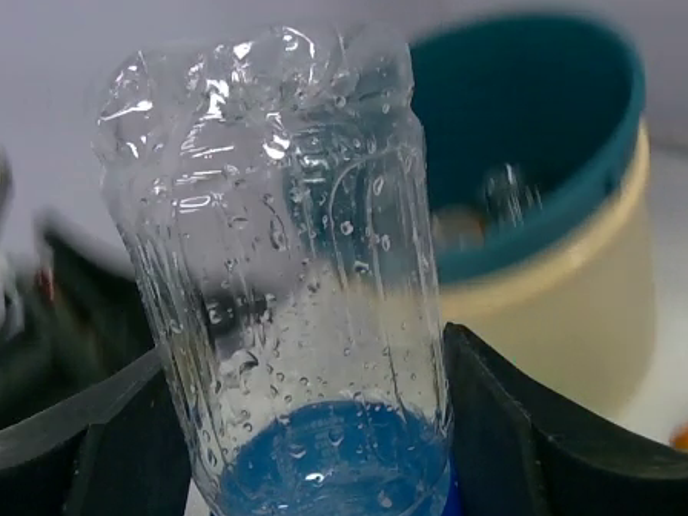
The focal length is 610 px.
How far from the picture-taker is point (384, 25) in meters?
0.762

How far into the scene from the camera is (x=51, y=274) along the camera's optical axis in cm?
27.9

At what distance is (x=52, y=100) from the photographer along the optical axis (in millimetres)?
578

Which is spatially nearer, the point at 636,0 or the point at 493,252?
the point at 493,252

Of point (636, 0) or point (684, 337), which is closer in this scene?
point (684, 337)

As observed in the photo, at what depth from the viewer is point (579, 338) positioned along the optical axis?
0.393 m

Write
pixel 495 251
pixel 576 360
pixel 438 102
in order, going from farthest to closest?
pixel 438 102 → pixel 576 360 → pixel 495 251

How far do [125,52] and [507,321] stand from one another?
46.0 centimetres

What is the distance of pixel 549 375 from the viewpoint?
1.370 ft

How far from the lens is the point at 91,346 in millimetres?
276

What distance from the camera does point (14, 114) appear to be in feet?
1.847

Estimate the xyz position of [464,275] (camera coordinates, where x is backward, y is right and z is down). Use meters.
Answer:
(-0.341, 0.068, 0.010)

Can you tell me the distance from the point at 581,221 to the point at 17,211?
52.1 centimetres

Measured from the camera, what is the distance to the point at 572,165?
495 millimetres

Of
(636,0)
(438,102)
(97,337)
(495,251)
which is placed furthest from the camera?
(636,0)

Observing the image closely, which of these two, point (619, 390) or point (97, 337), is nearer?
point (97, 337)

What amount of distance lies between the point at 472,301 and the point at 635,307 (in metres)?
0.138

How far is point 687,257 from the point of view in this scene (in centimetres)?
58.6

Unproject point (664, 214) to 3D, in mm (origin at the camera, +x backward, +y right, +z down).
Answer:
(-633, 337, -46)

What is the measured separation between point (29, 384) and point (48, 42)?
15.72 inches

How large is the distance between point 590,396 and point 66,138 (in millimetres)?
529

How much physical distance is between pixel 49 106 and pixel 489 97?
409 millimetres

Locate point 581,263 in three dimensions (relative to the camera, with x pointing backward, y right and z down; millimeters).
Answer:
(-343, 134, 3)
